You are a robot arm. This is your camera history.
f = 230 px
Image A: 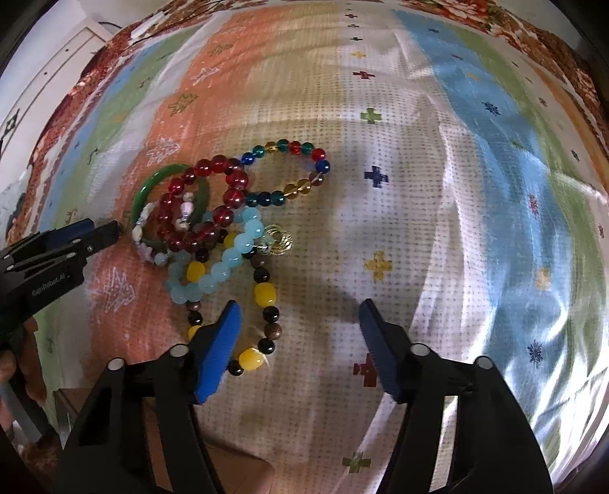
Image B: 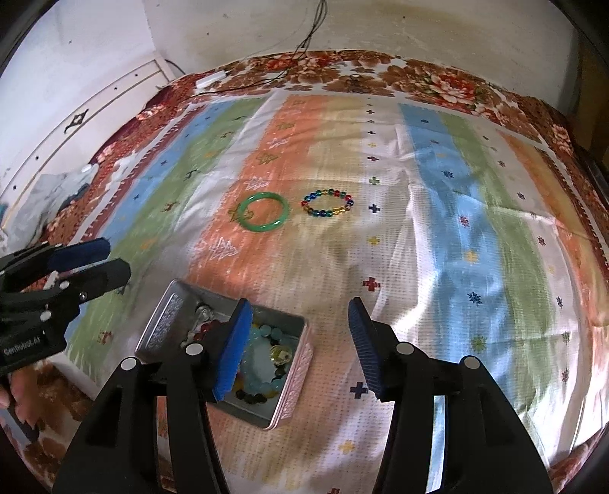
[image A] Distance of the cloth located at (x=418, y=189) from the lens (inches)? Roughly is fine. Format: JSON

{"answer_in": 5}

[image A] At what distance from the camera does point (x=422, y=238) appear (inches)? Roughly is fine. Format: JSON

{"answer_in": 5}

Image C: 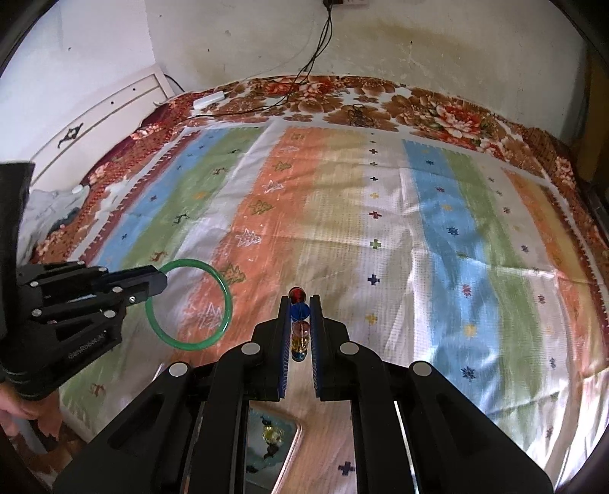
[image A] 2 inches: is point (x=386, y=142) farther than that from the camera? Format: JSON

{"answer": true}

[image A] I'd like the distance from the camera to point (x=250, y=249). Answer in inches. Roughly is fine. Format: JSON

{"answer_in": 5}

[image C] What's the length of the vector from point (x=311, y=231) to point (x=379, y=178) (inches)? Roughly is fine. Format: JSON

{"answer_in": 8}

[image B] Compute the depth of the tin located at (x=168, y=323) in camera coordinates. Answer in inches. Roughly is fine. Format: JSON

{"answer_in": 8}

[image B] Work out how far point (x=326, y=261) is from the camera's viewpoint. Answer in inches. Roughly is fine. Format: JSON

{"answer_in": 11}

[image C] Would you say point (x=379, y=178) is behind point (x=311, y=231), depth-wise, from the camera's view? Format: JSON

{"answer": true}

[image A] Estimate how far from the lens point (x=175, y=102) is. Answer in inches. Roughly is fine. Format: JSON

{"answer_in": 8}

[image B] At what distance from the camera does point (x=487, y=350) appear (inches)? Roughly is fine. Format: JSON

{"answer_in": 7}

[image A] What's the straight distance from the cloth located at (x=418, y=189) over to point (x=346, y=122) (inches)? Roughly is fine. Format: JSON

{"answer_in": 3}

